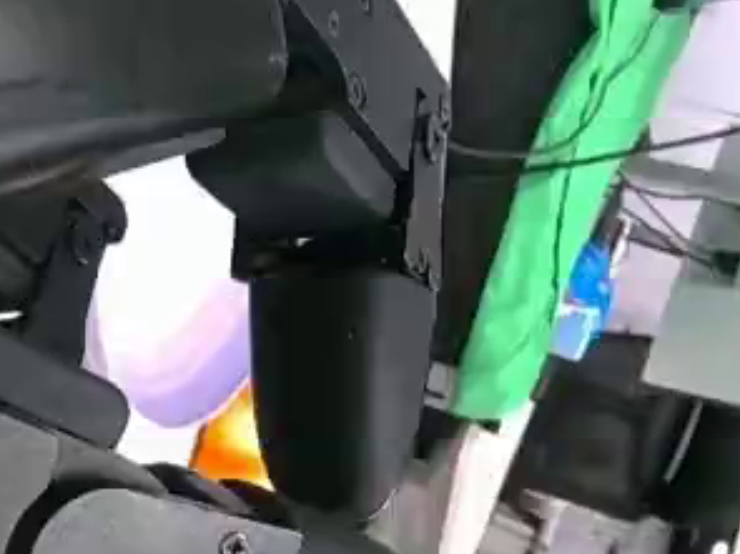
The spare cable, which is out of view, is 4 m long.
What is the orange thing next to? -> A pale purple rounded object
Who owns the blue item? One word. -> Unknown
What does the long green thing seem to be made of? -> It seems to be made of fabric.
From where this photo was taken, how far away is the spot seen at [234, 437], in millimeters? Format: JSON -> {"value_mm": 454}
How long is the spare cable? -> The spare cable is 4 m long.
